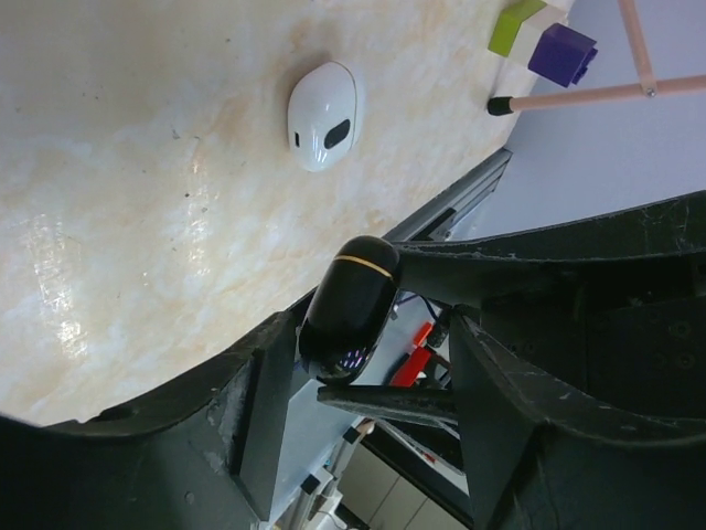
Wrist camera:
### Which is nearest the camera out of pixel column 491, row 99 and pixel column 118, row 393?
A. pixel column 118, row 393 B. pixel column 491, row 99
A

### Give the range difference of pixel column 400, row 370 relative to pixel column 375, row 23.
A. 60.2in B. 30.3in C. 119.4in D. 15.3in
B

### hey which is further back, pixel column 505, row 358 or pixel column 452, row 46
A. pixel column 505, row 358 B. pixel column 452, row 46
B

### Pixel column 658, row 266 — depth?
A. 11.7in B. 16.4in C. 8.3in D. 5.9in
D

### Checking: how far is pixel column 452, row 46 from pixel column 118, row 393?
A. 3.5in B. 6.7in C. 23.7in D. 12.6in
D

